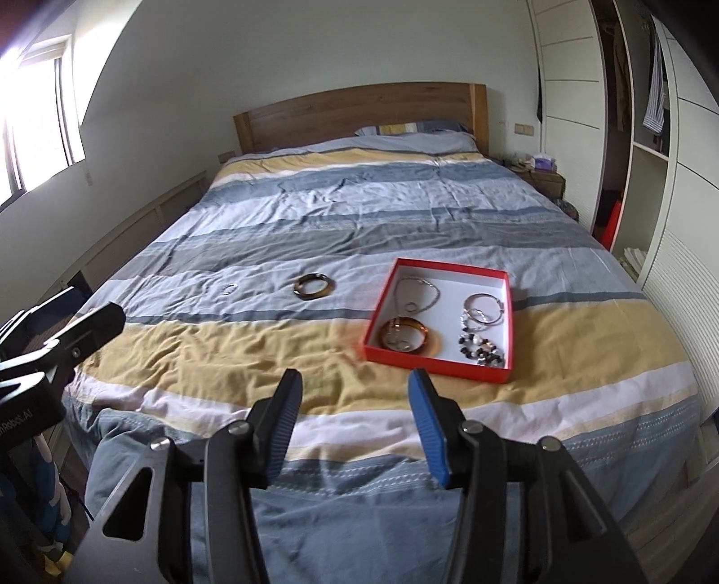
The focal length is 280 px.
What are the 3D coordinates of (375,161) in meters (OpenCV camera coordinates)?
(0.106, -0.758, 1.348)

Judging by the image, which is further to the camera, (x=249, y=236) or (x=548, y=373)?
(x=249, y=236)

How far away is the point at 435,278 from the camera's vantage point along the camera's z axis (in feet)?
1.630

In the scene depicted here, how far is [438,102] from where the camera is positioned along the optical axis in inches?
57.70

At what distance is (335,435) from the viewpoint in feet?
0.973

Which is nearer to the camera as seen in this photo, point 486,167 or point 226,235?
point 226,235

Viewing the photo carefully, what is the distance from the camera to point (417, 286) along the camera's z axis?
19.31 inches

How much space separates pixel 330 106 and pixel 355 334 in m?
1.842

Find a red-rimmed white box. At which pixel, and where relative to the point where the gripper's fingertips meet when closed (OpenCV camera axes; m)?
(382,301), offset (0.041, -0.039, 0.309)

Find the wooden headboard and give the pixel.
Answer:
(359, 110)

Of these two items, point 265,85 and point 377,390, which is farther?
point 265,85

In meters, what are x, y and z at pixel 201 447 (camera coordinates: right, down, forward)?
(-0.045, 0.043, 0.064)

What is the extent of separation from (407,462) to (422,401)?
0.686ft

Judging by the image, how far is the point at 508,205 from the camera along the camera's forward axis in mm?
756

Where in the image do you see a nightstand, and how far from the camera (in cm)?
[546, 177], 138.3 cm

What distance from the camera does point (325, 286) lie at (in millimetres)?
534

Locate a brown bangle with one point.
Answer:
[314, 286]

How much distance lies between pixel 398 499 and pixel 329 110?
2.084 metres

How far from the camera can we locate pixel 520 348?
1.153ft

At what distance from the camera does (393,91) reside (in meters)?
1.466

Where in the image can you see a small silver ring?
(229, 288)

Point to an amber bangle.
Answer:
(403, 334)

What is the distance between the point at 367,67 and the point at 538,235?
170.0cm
